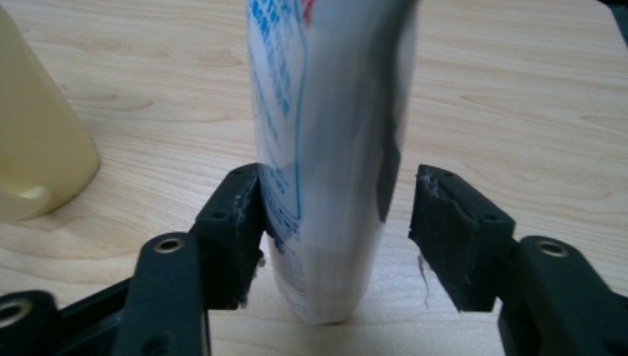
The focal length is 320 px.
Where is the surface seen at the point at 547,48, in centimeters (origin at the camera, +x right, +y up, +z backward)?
(18.8, 10.4, -25.7)

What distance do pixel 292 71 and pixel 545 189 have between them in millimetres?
185

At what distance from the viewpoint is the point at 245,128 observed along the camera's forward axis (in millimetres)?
219

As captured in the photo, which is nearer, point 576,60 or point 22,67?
point 22,67

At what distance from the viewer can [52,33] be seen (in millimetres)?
307

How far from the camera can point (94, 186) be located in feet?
0.645

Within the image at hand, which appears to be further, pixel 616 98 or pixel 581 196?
pixel 616 98

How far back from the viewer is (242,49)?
275mm

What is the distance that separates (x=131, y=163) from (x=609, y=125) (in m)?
0.309

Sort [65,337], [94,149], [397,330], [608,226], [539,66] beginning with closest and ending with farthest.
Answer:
[65,337] → [397,330] → [608,226] → [94,149] → [539,66]

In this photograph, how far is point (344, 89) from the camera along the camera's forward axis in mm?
56

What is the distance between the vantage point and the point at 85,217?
7.23 inches

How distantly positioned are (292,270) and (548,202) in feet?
0.523

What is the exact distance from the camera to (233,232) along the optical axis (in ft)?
0.239

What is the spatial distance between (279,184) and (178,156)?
155mm

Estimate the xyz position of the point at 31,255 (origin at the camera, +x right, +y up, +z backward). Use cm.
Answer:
(-15.1, -4.2, -17.1)

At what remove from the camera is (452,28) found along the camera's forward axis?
0.918ft

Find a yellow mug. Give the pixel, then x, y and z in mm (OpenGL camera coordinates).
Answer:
(37, 149), at (-138, 14, -160)
